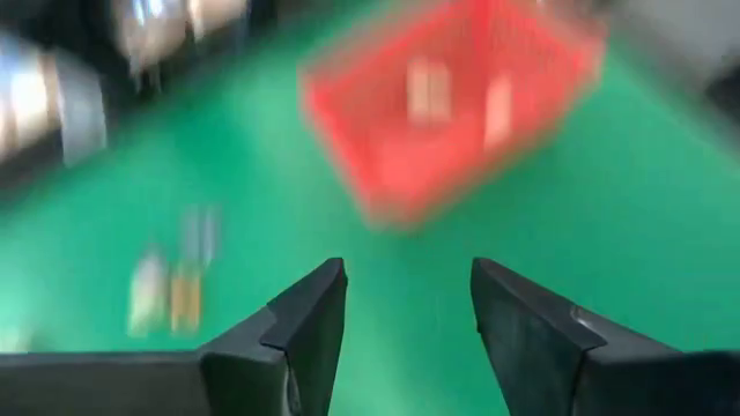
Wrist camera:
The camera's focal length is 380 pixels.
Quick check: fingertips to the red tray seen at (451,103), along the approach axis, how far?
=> 17.7 centimeters
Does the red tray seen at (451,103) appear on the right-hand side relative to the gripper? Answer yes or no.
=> Yes
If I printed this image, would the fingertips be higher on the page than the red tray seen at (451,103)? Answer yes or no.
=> No
